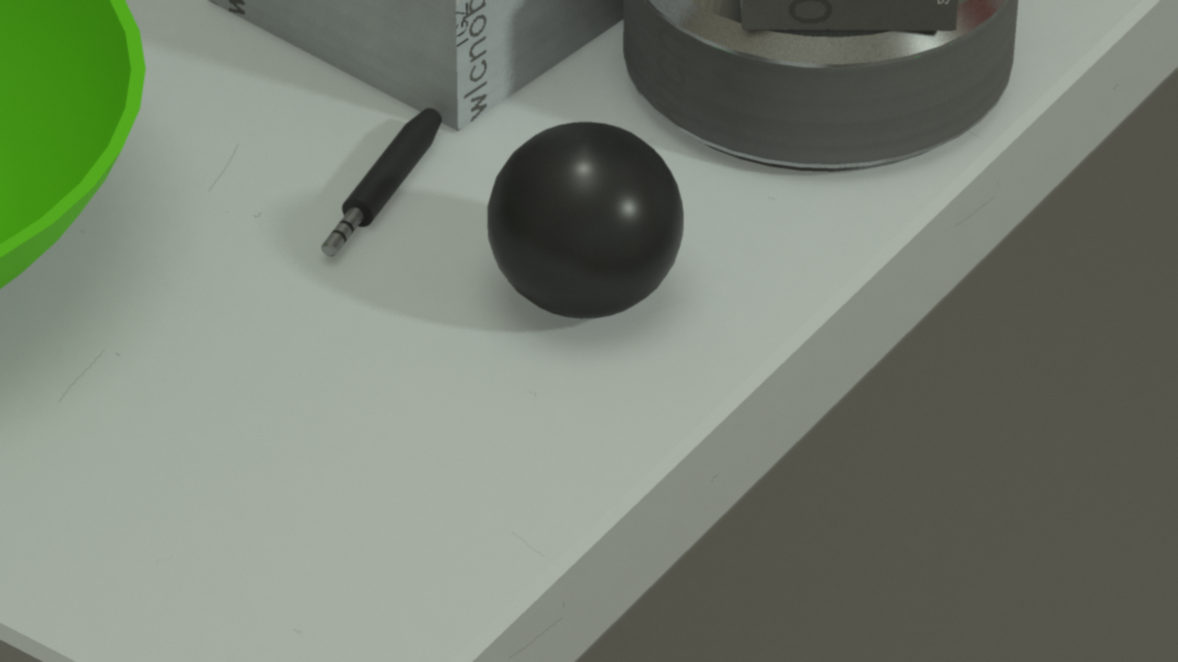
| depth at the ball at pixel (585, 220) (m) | 0.868 |
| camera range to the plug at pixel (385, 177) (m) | 0.921 |
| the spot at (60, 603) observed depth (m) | 0.829 |
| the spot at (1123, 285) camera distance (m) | 2.326 |
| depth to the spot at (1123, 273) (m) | 2.334 |
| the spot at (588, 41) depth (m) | 0.968 |
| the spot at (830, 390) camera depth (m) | 0.913 |
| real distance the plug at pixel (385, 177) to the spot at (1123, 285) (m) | 1.442 |
